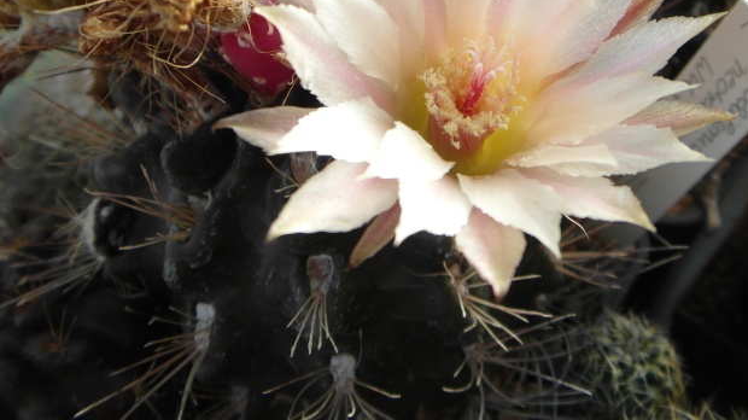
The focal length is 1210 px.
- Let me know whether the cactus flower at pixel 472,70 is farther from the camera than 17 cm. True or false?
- False
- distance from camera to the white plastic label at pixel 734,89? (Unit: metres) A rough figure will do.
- Close to 0.12 m.
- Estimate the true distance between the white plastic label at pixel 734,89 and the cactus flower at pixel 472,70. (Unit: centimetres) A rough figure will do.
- That's roughly 3 cm.
